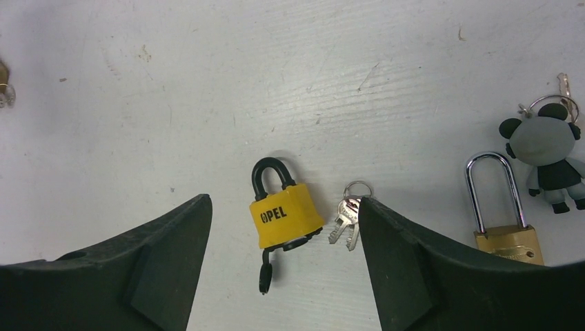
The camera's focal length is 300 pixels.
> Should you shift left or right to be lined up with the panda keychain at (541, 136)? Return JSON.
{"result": "right"}
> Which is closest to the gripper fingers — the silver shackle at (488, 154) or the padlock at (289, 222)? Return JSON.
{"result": "padlock"}
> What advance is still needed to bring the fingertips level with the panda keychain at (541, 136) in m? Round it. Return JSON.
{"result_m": 0.03}
